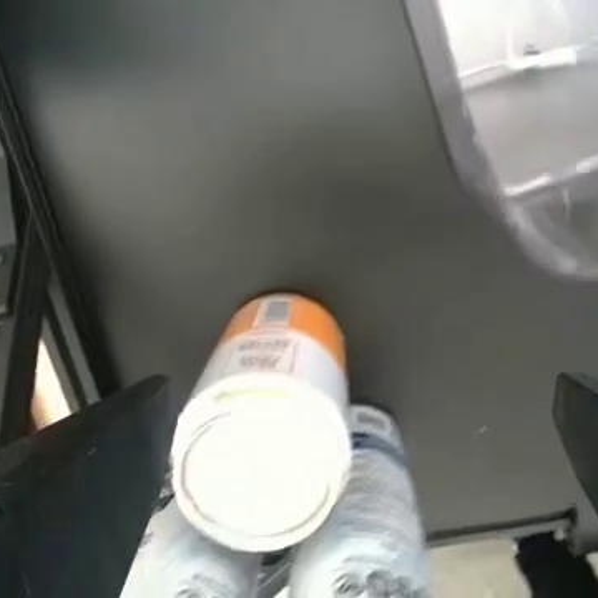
How far are you from the orange-and-white can? Measure from the fingertips. (in cm) Roughly is fine. 9 cm
Must the end effector translate rightward to align with the black frame rail at (5, 304)? Write 1 for yes and 0 for no. 0
How much further along its pointing direction must the tool tip go to reach the level of the black frame rail at (5, 304), in cm? Roughly is fine. 12 cm
